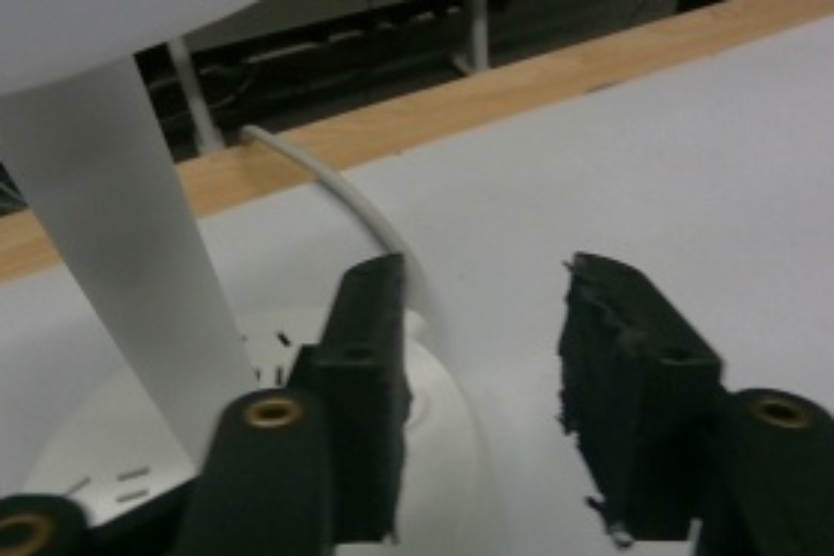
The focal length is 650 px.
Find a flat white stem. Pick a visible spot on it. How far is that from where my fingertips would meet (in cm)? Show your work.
Where the fingertips would meet: at (482, 330), depth ≈ 11.4 cm
Flat white stem: at (115, 243), depth ≈ 10.5 cm
Forward = object depth - fingertip depth = 10.5 - 11.4 = -0.9 cm
Right of the fingertips ≈ -6.0 cm
Down from the fingertips ≈ -1.5 cm
Straight-line distance = sqrt(forward^2 + right^2 + down^2) = sqrt((-0.9)^2 + (-6.0)^2 + (-1.5)^2) = 6.2 cm
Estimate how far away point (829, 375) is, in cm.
20.2
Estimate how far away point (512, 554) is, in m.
0.17
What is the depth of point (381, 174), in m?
0.31
